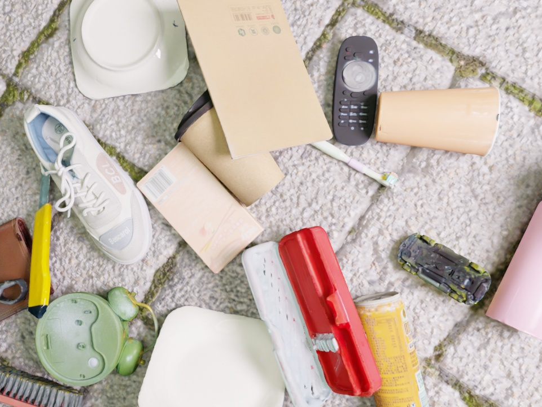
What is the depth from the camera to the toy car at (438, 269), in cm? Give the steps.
Edge pixels: (400, 244), (485, 293)
Real size parallel to the image plane ≈ 11.6 cm
Size in pixels = √((485 − 400)² + (293 − 244)²) = 98 px
Focal length ≈ 520 px
Distance = focal length × real size / size in pixels = 520 × 11.6 / 98 = 61.6 cm
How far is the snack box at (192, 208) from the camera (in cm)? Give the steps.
Edge pixels: (158, 162), (241, 252)
Real size parallel to the image plane ≈ 15.7 cm
Size in pixels = √((241 − 158)² + (252 − 162)²) = 122 px
Distance = focal length × real size / size in pixels = 520 × 15.7 / 122 = 66.9 cm
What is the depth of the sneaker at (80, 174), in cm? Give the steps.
Edge pixels: (25, 113), (145, 254)
Real size parallel to the image plane ≈ 23.8 cm
Size in pixels = √((145 − 25)² + (254 − 113)²) = 185 px
Distance = focal length × real size / size in pixels = 520 × 23.8 / 185 = 66.9 cm
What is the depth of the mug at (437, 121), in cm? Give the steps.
Edge pixels: (377, 109), (498, 124)
Real size parallel to the image plane ≈ 14.1 cm
Size in pixels = √((498 − 377)² + (124 − 109)²) = 122 px
Distance = focal length × real size / size in pixels = 520 × 14.1 / 122 = 60.1 cm
